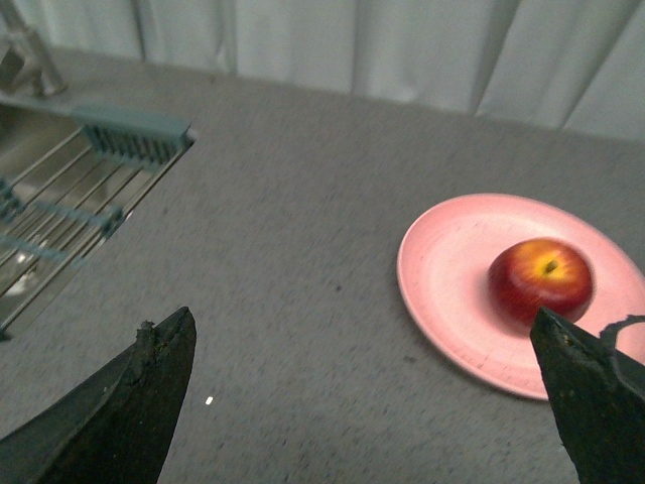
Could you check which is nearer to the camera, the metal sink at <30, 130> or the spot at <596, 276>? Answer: The spot at <596, 276>
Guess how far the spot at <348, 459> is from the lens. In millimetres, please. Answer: 292 mm
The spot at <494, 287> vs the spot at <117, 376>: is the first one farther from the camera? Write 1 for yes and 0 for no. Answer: 1
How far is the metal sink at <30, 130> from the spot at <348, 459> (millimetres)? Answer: 689 mm
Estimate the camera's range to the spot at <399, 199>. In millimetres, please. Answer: 488 mm
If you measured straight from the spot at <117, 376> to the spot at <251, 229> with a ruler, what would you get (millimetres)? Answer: 383 mm
